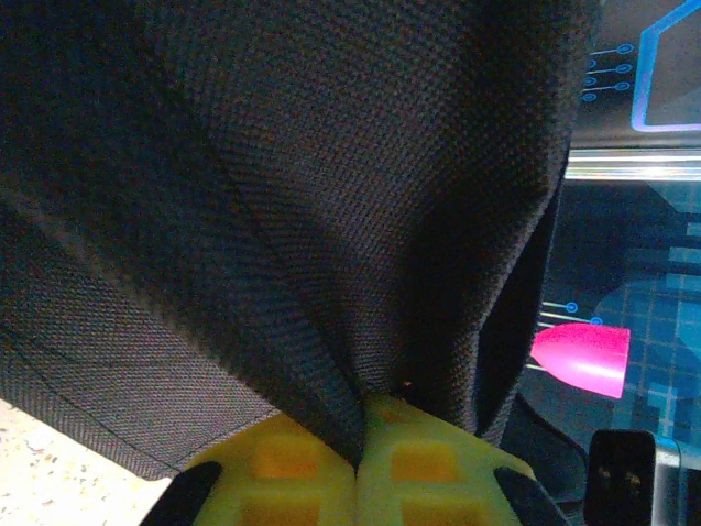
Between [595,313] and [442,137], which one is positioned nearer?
[442,137]

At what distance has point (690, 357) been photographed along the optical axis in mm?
626

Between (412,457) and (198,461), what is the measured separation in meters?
0.032

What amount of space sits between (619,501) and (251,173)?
198 mm

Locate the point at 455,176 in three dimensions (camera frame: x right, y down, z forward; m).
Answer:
(0.016, -0.013, 0.066)

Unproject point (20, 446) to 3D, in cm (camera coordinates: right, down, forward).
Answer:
(-9.9, 5.5, 12.7)

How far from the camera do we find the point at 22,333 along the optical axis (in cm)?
7.9

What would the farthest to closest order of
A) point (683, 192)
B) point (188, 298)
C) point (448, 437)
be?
point (683, 192)
point (448, 437)
point (188, 298)

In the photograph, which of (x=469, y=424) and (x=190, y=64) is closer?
(x=190, y=64)

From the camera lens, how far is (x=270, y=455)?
66mm

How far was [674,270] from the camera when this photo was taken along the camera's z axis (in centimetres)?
66.2

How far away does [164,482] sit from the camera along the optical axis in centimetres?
17.1

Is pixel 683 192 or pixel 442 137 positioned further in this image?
pixel 683 192

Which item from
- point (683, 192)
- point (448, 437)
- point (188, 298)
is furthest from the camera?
point (683, 192)

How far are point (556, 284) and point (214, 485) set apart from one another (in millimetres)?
780

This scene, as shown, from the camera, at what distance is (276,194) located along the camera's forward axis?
0.209ft

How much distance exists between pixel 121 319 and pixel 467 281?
6.5 cm

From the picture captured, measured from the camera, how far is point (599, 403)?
0.666 meters

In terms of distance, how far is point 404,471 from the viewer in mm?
63

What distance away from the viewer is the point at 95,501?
0.149 metres

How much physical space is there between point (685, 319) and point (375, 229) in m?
0.764

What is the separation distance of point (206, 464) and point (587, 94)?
2.292 feet

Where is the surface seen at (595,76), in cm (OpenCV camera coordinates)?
(32.6, -24.8, 56.3)
